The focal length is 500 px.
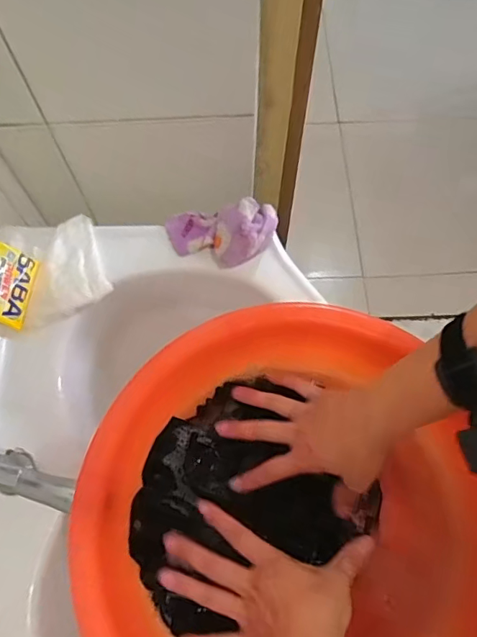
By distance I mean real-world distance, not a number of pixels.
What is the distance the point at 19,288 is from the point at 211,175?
30.1 cm

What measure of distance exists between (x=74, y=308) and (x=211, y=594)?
1.102ft

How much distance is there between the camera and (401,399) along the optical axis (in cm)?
37.8

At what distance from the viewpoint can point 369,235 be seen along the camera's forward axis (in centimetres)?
175.9

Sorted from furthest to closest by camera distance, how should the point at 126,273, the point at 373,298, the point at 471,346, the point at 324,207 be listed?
1. the point at 324,207
2. the point at 373,298
3. the point at 126,273
4. the point at 471,346

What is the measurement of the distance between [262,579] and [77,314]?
35.2cm

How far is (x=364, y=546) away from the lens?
16.58 inches

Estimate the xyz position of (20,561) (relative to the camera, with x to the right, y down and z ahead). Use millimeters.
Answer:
(-222, 247, 518)

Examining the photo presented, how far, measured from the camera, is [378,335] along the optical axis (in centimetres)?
46.5

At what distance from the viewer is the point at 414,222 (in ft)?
5.672

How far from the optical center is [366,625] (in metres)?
0.464

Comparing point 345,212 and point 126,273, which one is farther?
point 345,212

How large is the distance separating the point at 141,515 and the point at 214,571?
87 mm

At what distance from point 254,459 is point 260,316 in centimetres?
14.4

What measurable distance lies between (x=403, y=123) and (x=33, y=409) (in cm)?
145.1

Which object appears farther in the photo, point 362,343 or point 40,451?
point 40,451

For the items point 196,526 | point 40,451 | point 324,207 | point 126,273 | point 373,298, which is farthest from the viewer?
point 324,207

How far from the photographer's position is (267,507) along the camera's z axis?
48.3 centimetres

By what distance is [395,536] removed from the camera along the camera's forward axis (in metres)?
0.491

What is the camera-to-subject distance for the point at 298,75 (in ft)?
2.246

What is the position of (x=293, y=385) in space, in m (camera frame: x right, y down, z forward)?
(0.056, 0.066, 0.495)

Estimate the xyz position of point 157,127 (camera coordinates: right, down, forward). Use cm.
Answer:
(-9.7, -23.4, 60.2)

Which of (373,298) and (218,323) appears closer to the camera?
(218,323)
